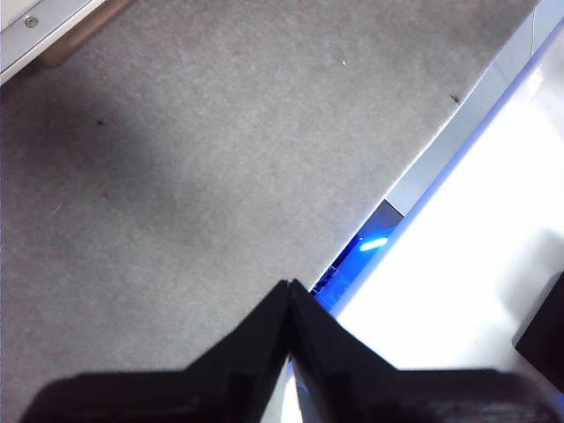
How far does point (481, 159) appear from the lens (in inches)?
13.39

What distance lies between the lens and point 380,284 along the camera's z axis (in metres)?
0.306

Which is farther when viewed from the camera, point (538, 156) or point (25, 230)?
point (538, 156)

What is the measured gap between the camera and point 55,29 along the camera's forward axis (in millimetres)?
232

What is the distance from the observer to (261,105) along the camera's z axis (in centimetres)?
30.1

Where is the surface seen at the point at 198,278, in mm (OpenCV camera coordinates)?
(-62, 46, 276)

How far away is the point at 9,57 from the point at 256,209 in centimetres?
17.2

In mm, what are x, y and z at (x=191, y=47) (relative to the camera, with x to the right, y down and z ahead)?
(-71, -121, 293)

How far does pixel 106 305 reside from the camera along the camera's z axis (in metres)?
0.261

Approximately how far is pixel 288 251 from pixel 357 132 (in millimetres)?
109

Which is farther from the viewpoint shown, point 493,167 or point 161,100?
point 493,167

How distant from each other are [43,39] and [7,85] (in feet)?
0.189

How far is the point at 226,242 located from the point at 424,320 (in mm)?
163

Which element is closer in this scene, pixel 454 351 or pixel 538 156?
pixel 454 351

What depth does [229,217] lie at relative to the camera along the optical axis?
28.6 cm

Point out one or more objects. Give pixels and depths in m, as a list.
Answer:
- table [176, 176]: 0.281 m

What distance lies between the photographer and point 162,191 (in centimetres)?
27.7

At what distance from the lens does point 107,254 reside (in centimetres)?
26.5
